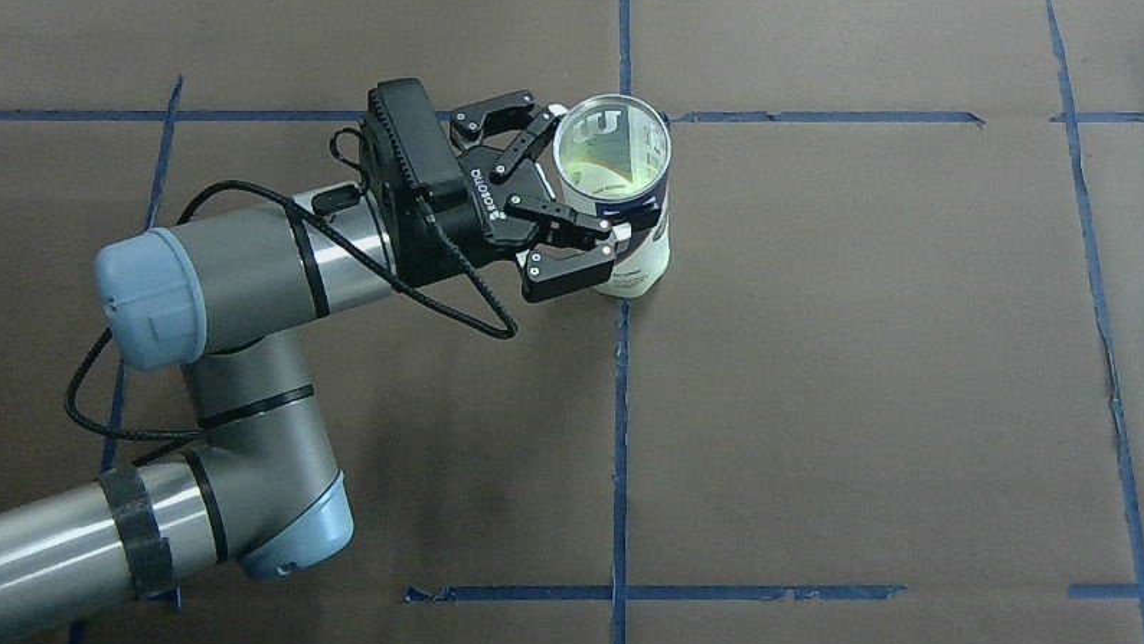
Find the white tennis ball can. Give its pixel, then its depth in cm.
(614, 151), 74.0 cm
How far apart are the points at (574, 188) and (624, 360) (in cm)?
21.0
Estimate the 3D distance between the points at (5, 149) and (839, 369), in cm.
74.7
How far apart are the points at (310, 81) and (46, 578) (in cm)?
47.7
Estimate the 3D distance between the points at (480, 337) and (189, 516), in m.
0.27
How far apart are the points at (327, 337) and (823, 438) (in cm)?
40.9
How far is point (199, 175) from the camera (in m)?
0.87
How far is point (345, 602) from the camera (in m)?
0.75
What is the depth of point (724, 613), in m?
0.75
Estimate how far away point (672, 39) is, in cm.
93.0
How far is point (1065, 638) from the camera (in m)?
0.75
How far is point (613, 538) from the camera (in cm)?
76.8
